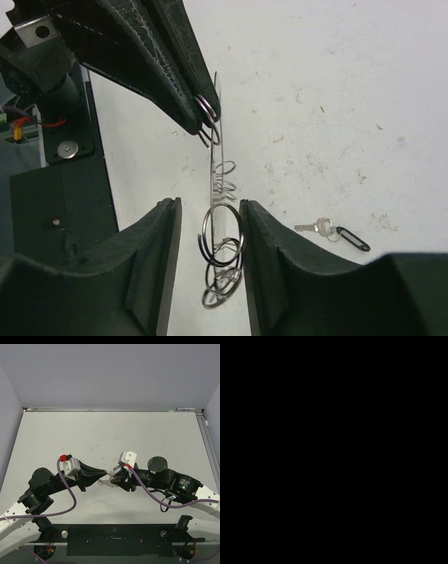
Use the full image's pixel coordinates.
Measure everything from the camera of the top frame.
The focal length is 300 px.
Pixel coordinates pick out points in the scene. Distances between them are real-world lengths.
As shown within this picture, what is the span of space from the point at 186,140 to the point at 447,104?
43.3 cm

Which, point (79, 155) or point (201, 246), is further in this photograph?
point (79, 155)

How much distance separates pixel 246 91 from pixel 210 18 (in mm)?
170

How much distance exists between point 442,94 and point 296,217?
1.122 ft

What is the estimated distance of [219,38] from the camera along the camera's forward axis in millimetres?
542

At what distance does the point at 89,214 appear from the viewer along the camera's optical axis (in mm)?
405

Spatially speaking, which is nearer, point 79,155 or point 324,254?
point 324,254

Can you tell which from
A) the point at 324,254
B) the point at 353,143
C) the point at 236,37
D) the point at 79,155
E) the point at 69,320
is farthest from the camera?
the point at 236,37

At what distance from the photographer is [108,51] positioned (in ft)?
0.407

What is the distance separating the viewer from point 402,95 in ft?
1.674

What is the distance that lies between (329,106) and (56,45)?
1.313ft

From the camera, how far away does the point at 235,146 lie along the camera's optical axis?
0.459 meters

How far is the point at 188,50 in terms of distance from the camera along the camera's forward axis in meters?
0.109

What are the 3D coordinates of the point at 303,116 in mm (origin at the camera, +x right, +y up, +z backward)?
(126, 82, -485)

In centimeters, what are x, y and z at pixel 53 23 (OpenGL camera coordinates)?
(-7.3, 6.2, -12.7)

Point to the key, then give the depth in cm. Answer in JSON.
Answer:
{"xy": [315, 227], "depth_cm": 41.6}

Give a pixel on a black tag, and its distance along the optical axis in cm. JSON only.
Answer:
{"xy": [352, 239], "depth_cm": 41.3}

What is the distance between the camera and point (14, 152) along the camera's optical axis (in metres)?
0.437

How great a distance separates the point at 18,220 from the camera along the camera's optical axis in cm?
39.7
